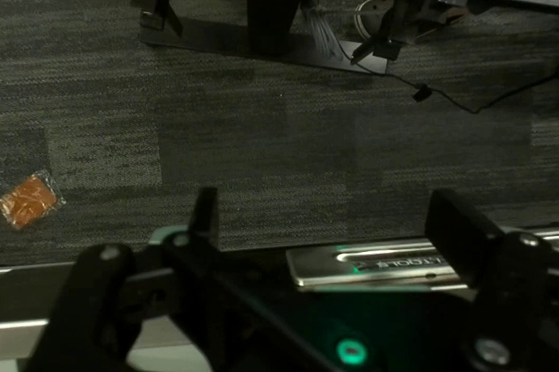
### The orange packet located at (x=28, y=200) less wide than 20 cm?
yes

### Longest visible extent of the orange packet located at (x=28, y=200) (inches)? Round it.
about 7 in

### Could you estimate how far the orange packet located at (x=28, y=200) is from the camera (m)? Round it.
about 1.18 m

